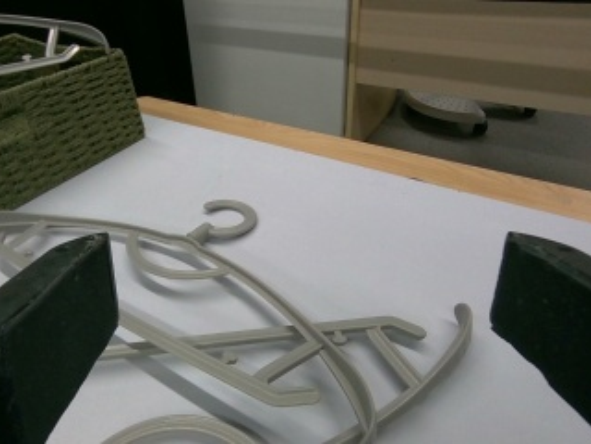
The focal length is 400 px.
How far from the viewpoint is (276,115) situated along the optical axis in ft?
5.685

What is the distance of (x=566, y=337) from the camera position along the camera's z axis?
0.249ft

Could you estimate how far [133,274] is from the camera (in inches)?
13.64

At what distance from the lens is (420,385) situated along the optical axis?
0.252 m

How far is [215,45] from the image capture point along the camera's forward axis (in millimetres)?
1670

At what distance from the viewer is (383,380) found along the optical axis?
0.869ft

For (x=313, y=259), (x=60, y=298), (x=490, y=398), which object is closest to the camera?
(x=60, y=298)

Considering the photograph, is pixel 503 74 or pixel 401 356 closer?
pixel 401 356

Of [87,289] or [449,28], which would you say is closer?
[87,289]

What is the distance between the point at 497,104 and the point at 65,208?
2105mm

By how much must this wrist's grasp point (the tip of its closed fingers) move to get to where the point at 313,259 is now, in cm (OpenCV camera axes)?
(1.4, 2.7, 24.3)

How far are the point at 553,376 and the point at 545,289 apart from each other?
0.66 inches

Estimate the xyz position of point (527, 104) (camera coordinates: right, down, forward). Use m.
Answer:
(0.724, -0.368, 1.306)

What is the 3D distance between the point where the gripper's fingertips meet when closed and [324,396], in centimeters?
17.9

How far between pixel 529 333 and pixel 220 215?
353mm

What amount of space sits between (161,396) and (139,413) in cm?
1.6

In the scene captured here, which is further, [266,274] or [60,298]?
[266,274]

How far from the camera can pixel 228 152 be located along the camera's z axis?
0.520 m

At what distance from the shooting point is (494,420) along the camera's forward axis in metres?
0.243

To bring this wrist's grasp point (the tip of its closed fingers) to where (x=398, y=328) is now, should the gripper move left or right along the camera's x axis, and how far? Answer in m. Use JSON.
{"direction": "right", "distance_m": 0.070}

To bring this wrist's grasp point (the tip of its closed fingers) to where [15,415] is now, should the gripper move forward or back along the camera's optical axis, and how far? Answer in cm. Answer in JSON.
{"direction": "back", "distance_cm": 5.7}

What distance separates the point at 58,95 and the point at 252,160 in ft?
0.771

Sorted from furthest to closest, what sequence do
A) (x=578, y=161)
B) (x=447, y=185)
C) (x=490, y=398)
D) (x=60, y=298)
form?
(x=578, y=161), (x=447, y=185), (x=490, y=398), (x=60, y=298)

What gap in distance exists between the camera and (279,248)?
0.369 metres

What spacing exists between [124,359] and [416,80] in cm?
139.8

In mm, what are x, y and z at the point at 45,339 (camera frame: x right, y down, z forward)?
(-41, 19, 62)

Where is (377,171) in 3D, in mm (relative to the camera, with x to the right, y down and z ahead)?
(93, -58, 468)
